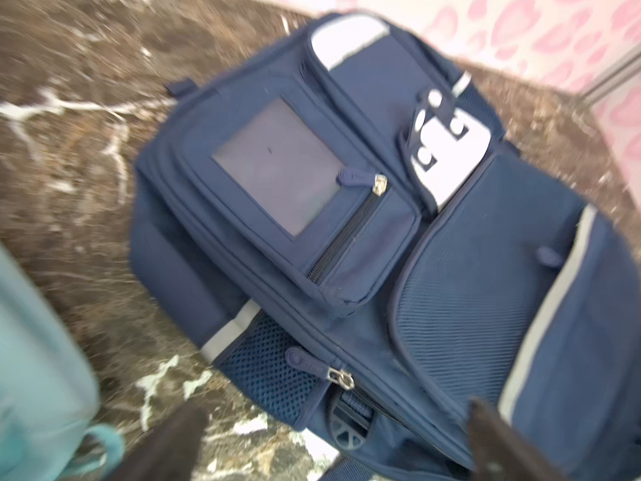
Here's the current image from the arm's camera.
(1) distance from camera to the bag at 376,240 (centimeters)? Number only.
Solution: 21.9
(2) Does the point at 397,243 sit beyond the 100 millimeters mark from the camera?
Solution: yes
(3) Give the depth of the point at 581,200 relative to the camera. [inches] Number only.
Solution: 11.1
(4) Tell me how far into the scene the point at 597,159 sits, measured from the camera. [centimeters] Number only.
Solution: 51.3
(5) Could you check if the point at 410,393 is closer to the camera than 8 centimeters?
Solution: no
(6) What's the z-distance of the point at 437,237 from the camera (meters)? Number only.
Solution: 0.229
